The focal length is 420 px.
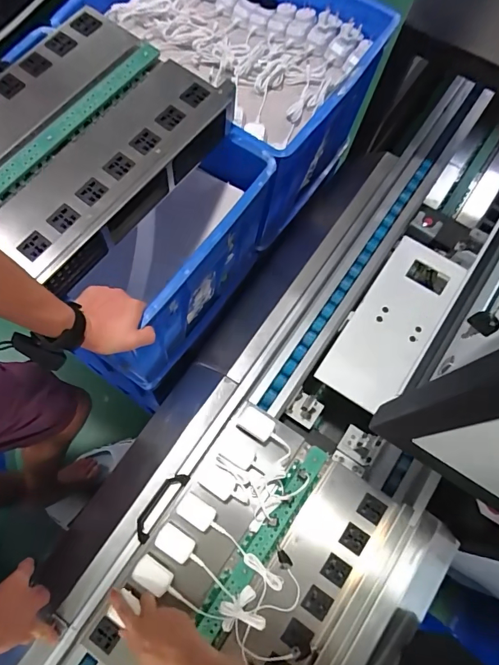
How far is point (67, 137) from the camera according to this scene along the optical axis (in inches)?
25.80

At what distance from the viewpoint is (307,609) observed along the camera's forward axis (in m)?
0.650

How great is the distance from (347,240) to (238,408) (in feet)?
1.424

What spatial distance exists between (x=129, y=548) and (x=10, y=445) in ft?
0.962

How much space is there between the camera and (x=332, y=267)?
92.3 centimetres

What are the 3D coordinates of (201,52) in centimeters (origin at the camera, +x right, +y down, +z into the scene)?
(-10.2, -52.8, 84.9)

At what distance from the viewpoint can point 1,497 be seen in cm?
99.4

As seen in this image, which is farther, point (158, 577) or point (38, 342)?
point (158, 577)

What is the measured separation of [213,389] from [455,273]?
58.7cm

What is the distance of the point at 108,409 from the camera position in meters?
1.374

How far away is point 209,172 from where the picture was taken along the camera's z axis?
804 millimetres

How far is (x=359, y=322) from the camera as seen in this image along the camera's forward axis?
0.917 metres

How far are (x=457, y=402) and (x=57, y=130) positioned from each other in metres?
0.668

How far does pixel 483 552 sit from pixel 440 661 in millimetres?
199

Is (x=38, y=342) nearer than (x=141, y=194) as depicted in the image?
Yes

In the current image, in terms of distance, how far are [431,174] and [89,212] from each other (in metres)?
0.816

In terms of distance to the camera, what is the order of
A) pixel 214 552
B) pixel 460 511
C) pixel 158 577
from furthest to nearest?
pixel 460 511, pixel 214 552, pixel 158 577

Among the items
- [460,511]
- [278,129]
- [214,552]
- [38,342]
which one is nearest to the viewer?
[38,342]

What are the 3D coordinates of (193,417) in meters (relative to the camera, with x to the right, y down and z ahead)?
(-0.113, 0.169, 0.780)

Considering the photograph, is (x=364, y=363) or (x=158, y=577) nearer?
(x=158, y=577)

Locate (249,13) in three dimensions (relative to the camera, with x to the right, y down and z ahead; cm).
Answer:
(-1.1, -63.7, 91.7)

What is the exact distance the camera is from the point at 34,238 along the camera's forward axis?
583mm

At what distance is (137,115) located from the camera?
0.684 meters
